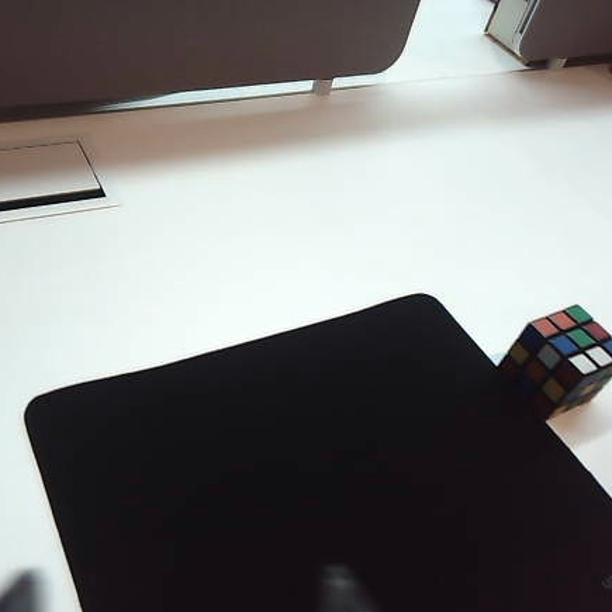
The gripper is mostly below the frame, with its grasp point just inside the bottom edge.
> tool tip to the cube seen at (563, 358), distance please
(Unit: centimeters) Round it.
roughly 45 centimeters
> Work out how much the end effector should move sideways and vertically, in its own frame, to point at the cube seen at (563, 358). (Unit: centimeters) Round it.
24 centimeters to the right; 16 centimeters down
